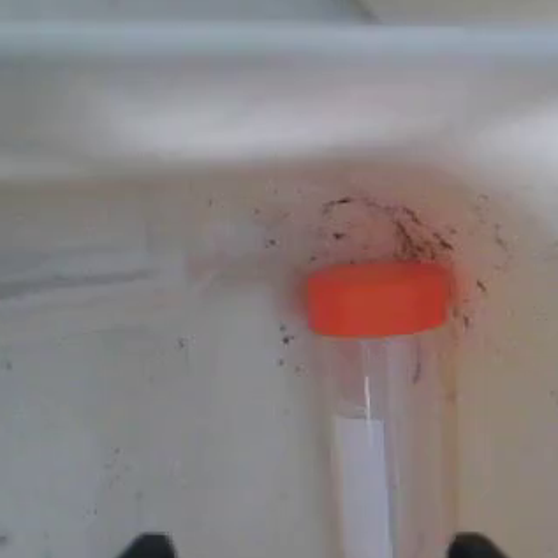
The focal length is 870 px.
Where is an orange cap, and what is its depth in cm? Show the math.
Position in the image: (379, 298)
Opposite edges: (307, 299), (449, 299)
Apparent size = 449 − 307 = 142 px
Actual size ≈ 3.5 cm
Distance from the camera = focal length × actual size / apparent size = 870 × 3.5 / 142 = 21.4 cm
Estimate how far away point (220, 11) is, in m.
0.21
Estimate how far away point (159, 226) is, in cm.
20.5
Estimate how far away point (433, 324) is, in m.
0.21
